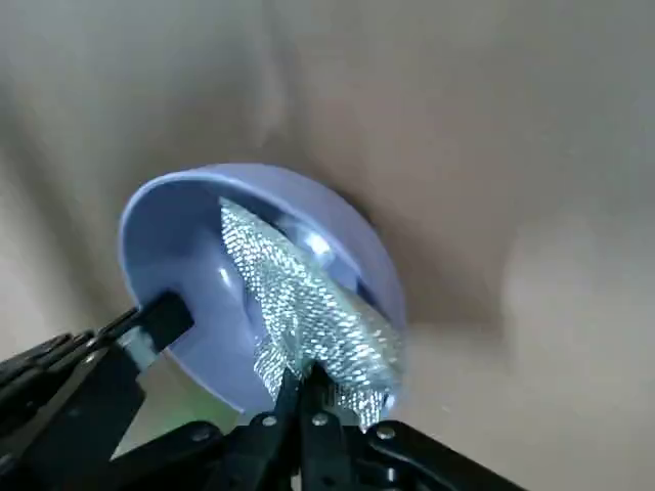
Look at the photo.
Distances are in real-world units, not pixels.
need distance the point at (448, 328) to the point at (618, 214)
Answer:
Around 8.7cm, point to point.
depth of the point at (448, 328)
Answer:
It's roughly 19.4cm from the lens.
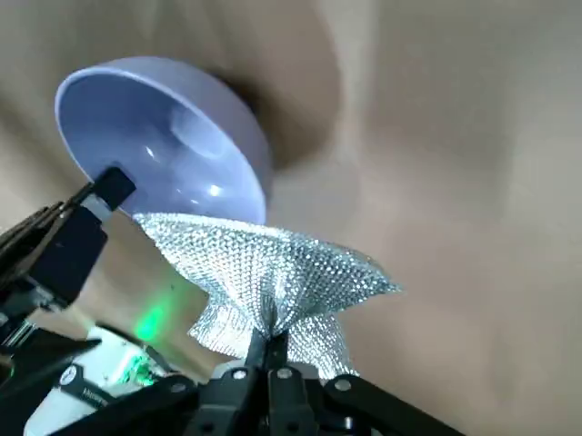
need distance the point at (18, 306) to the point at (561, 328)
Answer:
Around 34.9cm, point to point.
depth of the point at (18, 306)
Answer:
It's roughly 16.9cm from the lens.
